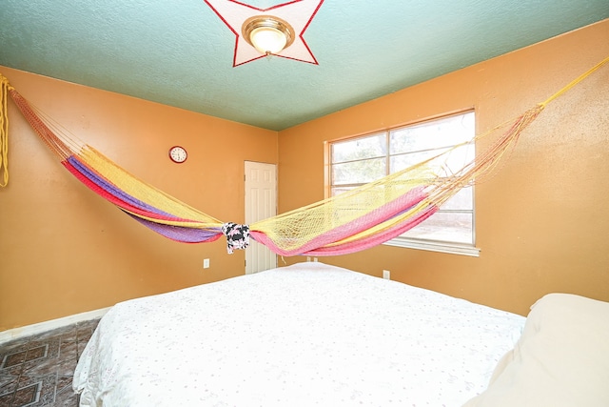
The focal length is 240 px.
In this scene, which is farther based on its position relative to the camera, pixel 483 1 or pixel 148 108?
pixel 148 108

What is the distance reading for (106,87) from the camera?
7.47 ft

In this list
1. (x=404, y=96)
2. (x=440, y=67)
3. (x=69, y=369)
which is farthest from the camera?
(x=404, y=96)

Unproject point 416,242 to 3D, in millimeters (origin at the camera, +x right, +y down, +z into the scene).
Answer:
(1036, 362, 2258)

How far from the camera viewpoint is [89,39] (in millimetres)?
1593

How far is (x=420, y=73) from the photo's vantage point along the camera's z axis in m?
2.05

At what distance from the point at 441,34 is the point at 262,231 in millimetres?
1767

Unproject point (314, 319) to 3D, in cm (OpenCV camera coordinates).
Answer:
(4, 52, 109)

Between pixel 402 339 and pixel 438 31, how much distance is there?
5.83 ft

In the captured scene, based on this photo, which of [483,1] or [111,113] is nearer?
[483,1]

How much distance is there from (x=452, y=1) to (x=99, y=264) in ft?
11.0

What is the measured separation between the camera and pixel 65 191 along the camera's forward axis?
2180 millimetres

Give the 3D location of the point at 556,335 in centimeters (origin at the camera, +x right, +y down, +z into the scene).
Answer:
(74, 38, 71)

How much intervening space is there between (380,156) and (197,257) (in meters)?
2.38

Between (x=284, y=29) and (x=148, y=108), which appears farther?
(x=148, y=108)

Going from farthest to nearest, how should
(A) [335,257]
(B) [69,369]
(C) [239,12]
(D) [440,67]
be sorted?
1. (A) [335,257]
2. (D) [440,67]
3. (B) [69,369]
4. (C) [239,12]

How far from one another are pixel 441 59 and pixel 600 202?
1368mm

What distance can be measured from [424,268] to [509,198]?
2.77ft

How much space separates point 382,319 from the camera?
3.57 ft

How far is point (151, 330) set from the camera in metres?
1.00

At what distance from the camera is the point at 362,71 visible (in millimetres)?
1997

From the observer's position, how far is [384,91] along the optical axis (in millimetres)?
2367

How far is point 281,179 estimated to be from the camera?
3611 mm
